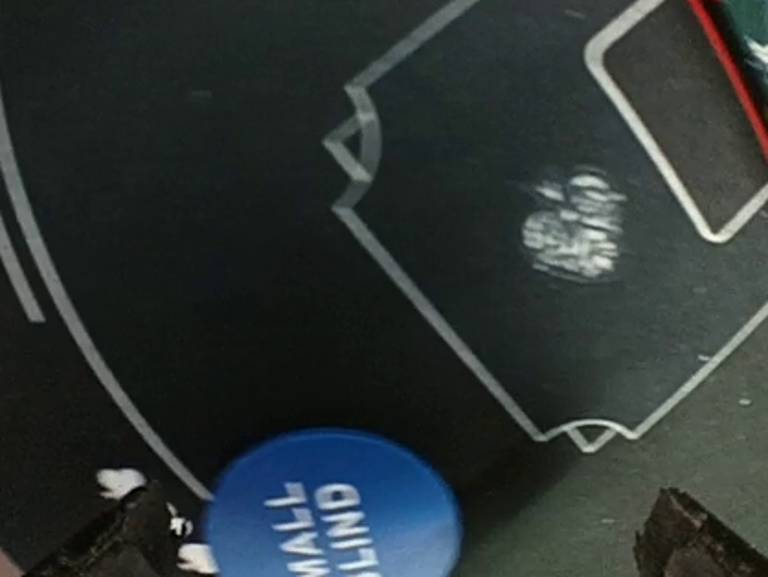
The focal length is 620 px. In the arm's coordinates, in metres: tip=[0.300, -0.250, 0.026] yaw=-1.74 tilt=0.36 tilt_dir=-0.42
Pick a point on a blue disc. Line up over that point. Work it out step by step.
Blue disc: pixel (333, 531)
Spot straight below the gripper: (400, 495)
Gap right in the image: about -0.012 m
Gap up in the image: about -0.008 m
Image right, in the arm's axes = (cos(yaw), sin(yaw)) = (cos(-1.74), sin(-1.74)) = (-0.168, -0.986)
Image up, in the arm's axes = (-sin(yaw), cos(yaw)) = (0.986, -0.168)
Move = gap right * image right + gap up * image up = -0.012 * (-0.168, -0.986) + (-0.008) * (0.986, -0.168) = (-0.006, 0.013) m
Target = tip + move = (0.300, -0.250) + (-0.006, 0.013) = (0.294, -0.237) m
Distance to move = sqrt((-0.006)^2 + 0.013^2) = 0.014 m
Lined up before moving (within 0.02 m)? 0.014 < 0.02, so yes
